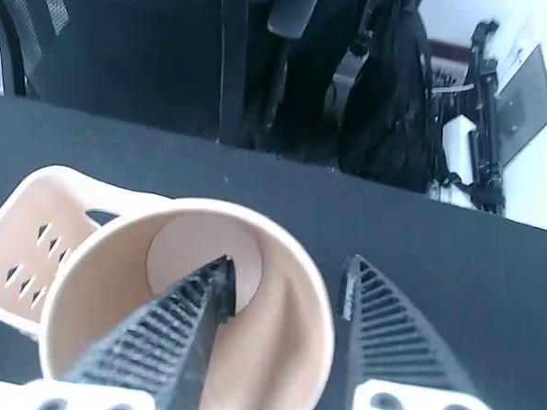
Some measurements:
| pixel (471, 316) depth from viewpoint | 349 mm |
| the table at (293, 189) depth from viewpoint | 390 mm |
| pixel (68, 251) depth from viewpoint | 238 mm |
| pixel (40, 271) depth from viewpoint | 222 mm |
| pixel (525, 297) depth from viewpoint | 360 mm |
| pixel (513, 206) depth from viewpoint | 789 mm |
